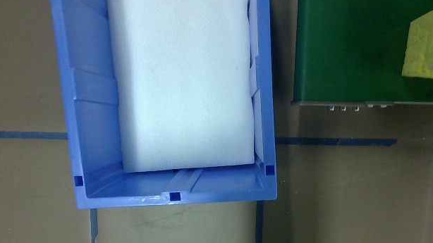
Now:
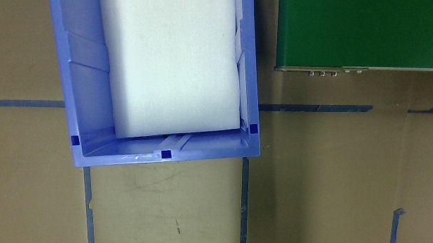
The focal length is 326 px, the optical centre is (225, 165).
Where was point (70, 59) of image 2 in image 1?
[75, 97]
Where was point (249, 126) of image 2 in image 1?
[265, 167]
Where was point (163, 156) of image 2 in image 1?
[171, 199]
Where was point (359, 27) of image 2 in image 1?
[383, 59]
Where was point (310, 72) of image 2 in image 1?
[330, 107]
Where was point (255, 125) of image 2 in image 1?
[272, 167]
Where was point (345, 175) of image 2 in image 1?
[367, 213]
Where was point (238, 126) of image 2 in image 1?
[252, 161]
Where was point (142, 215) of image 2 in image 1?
out of view
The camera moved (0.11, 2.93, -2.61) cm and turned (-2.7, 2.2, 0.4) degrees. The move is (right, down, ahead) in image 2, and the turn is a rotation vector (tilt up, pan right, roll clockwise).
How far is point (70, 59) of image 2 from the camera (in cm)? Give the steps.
In image 1: (75, 97)
Lens distortion: small
Corrected for the turn = (75, 97) rotated by (2.7, -2.2, -0.4) degrees = (57, 80)
Parallax in y = 80 - 59 = 21 px
Pixels from centre = 80 - 165 = -85 px
Depth = (focal length * move down - pixels from centre * move ahead) / parallax = (326 * 2.93 - (-85) * (-2.61)) / 21 = (955.18 - 221.85) / 21 = 733.33 / 21 = 34.9 cm
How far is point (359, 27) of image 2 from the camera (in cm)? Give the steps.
In image 1: (383, 59)
Lens distortion: small
Corrected for the turn = (383, 59) rotated by (2.7, -2.2, -0.4) degrees = (369, 43)
Parallax in y = 43 - 27 = 16 px
Pixels from centre = 43 - 165 = -122 px
Depth = (focal length * move down - pixels from centre * move ahead) / parallax = (326 * 2.93 - (-122) * (-2.61)) / 16 = (955.18 - 318.42) / 16 = 636.76 / 16 = 39.8 cm
